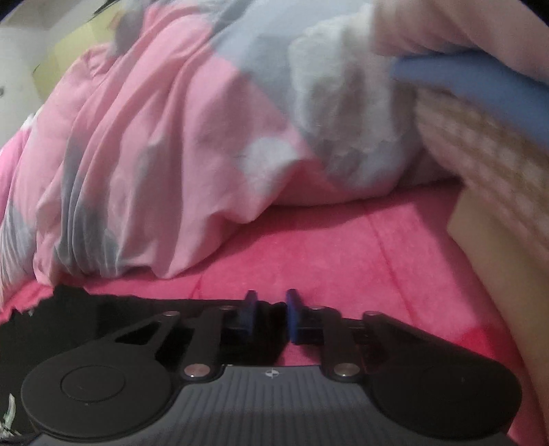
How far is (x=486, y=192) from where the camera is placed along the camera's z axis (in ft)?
0.291

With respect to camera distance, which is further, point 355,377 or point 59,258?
point 59,258

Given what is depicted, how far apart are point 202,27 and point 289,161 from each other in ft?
0.591

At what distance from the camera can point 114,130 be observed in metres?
0.170

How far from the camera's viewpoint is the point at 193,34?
0.609ft

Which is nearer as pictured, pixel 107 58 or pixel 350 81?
pixel 350 81

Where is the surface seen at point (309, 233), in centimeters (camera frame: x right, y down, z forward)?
(2.7, -0.2, 18.9)

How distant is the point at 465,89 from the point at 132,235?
23.7 cm

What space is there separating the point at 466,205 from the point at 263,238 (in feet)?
0.482

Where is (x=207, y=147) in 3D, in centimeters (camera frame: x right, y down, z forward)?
(-4.9, -6.5, 17.7)

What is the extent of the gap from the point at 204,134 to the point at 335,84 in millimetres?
99

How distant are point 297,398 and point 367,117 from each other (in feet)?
0.543

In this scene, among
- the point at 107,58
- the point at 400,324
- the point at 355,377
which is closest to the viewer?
the point at 355,377

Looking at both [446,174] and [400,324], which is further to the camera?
[446,174]

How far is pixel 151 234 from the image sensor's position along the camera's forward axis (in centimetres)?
19.7

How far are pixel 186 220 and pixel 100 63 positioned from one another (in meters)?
0.400

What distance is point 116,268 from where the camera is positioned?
21.5 centimetres

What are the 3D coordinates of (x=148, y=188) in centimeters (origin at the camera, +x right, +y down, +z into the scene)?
(-9.8, -3.7, 18.2)

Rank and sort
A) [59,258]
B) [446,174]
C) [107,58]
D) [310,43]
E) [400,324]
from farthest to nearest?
[107,58] > [59,258] > [446,174] > [310,43] > [400,324]

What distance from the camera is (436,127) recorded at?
0.113m

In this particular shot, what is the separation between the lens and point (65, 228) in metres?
0.203

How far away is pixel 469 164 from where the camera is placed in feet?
0.313

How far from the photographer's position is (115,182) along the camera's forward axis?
183mm
